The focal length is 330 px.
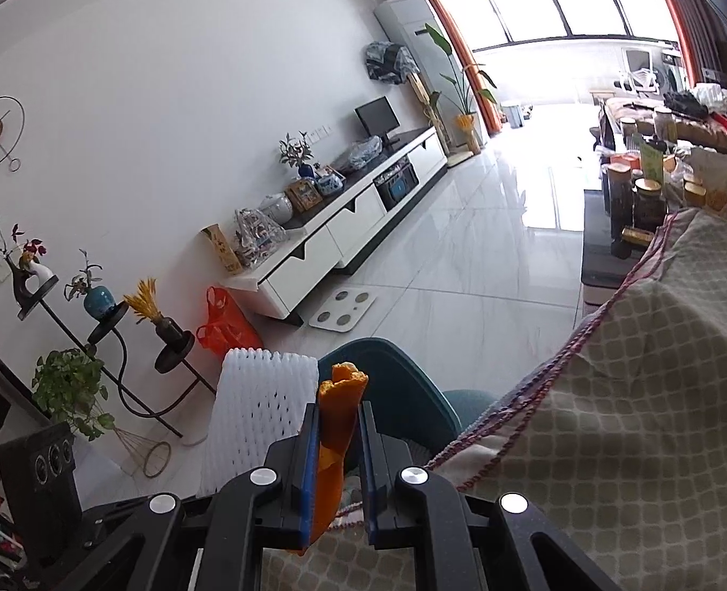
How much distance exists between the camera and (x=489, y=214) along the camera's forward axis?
1822mm

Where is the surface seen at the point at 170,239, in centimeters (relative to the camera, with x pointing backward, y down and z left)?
(-142.0, -30.2, 94.4)

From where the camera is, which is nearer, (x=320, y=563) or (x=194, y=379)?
(x=320, y=563)

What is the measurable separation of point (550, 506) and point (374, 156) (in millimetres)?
2316

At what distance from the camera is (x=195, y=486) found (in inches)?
41.26

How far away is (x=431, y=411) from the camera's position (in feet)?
0.866

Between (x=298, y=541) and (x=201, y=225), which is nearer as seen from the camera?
(x=298, y=541)

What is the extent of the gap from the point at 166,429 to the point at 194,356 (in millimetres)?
433

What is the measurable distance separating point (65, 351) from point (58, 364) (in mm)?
116

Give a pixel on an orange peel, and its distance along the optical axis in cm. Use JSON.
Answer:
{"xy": [335, 421], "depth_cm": 11.2}

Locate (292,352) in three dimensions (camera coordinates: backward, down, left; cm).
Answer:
(-151.1, 26.6, 33.2)

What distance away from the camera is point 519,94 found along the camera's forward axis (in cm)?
334.2

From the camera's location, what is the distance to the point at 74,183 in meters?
1.025

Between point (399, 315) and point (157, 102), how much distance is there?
5.458ft

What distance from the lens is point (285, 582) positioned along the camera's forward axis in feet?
0.374

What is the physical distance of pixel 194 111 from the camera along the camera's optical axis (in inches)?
56.05

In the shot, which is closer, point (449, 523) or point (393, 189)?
point (449, 523)

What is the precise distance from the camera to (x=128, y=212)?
4.098ft
